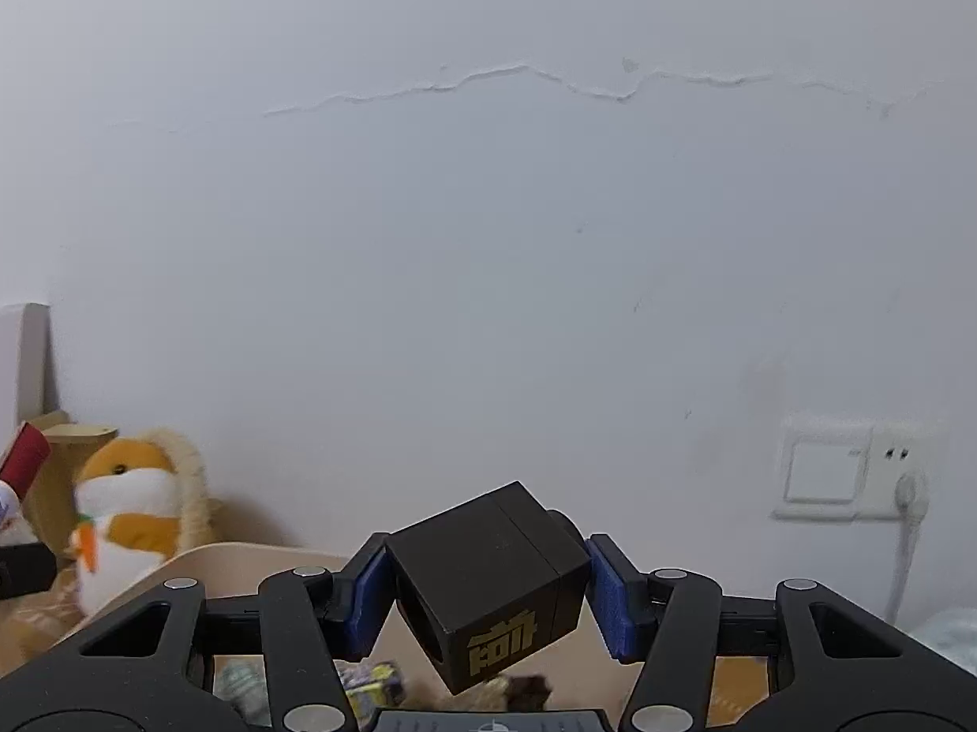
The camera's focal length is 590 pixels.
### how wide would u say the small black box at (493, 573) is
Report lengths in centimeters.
4 centimeters.

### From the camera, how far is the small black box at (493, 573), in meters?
0.12 meters.

